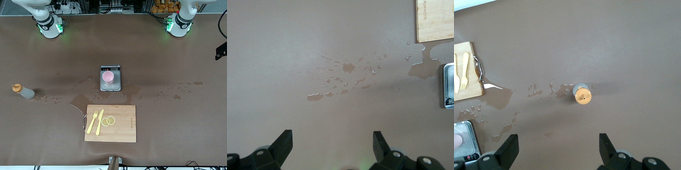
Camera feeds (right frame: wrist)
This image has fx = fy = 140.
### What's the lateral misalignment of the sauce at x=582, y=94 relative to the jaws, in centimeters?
Right by 5.8 centimeters.

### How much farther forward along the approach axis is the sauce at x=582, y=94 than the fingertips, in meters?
0.280 meters.

